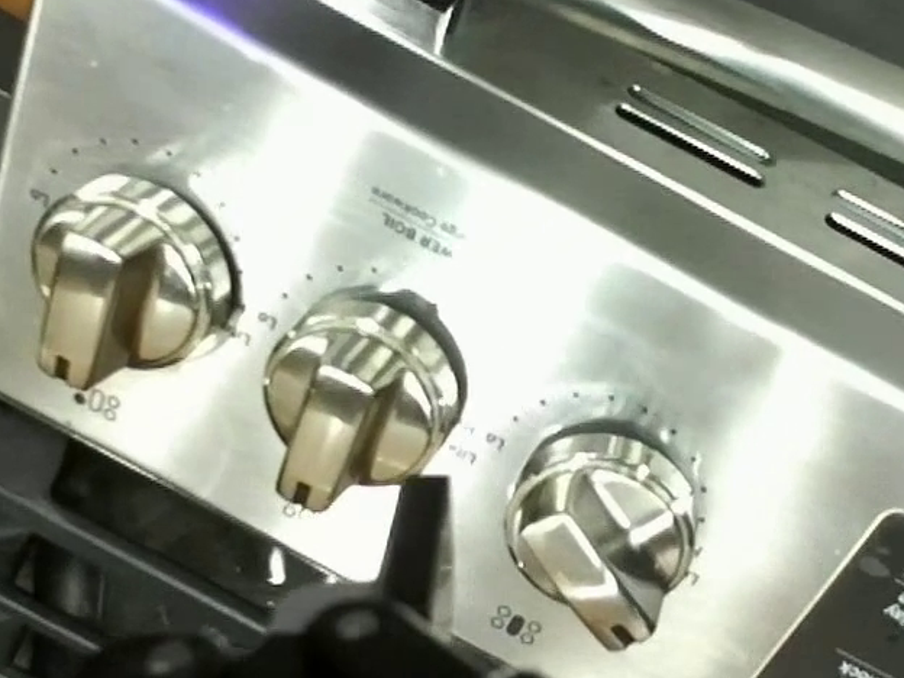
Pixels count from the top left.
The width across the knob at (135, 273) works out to 0.044 m.
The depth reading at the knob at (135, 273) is 0.263 m.
